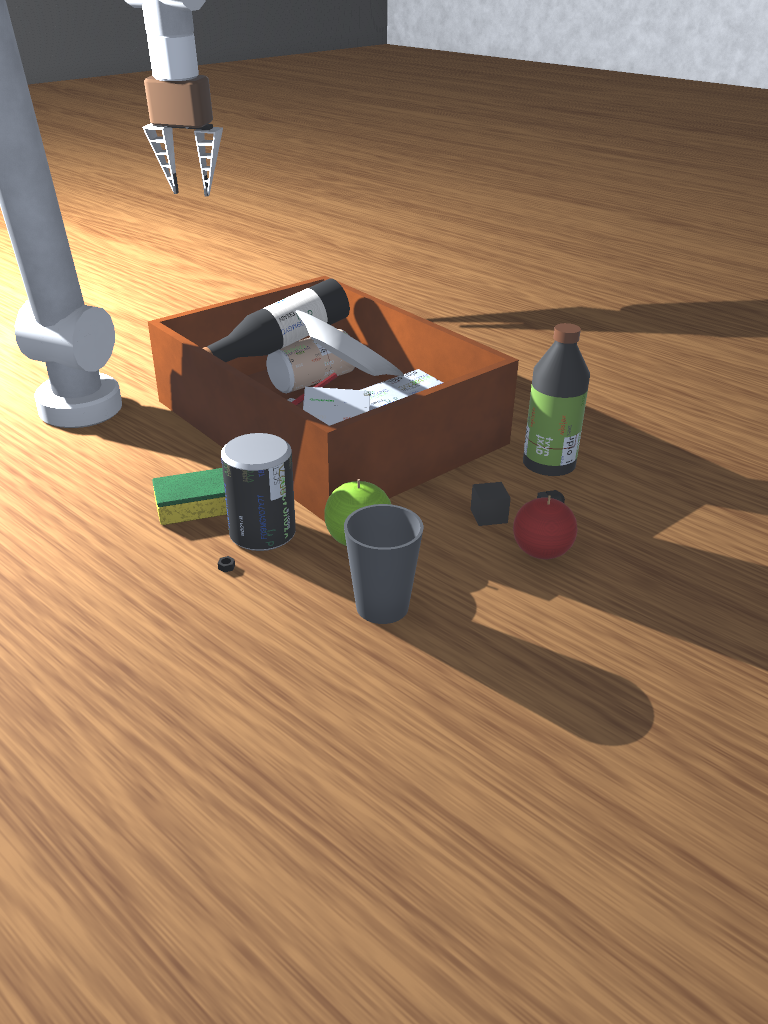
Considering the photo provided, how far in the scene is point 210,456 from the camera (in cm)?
112.4

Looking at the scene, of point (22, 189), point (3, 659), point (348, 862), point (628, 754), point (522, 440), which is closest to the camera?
point (348, 862)

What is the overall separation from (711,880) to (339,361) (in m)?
0.86

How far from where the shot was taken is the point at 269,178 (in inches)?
92.10

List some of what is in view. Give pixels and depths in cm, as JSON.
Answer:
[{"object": "sponge", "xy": [190, 496], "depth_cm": 98.9}, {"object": "bottle", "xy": [283, 322], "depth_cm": 120.1}]

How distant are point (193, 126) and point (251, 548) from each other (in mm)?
683

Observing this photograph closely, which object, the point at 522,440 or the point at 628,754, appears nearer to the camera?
the point at 628,754

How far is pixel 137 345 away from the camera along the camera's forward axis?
1413 millimetres

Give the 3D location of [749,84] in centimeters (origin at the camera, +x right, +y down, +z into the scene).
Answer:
(158.4, -185.3, 380.0)

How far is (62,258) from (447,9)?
4308 millimetres

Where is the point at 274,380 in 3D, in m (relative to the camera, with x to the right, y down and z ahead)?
(-0.159, -0.190, 1.270)

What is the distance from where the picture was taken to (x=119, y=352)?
1.39 meters

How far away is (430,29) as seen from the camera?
15.552 ft

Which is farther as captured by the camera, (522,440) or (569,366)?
(522,440)

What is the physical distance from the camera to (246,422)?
1.07m

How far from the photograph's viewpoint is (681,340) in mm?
1460

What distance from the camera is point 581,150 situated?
2683 mm

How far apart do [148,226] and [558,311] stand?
96.9cm
